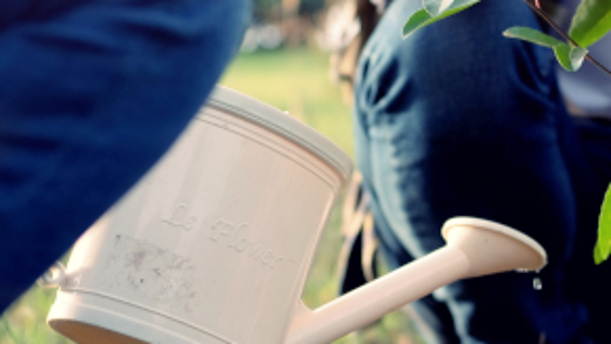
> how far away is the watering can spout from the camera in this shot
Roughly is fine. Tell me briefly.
I'd estimate 91cm.
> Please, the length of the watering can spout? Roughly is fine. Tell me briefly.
My estimate is 19cm.
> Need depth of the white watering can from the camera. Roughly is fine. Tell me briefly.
Estimated at 87cm.
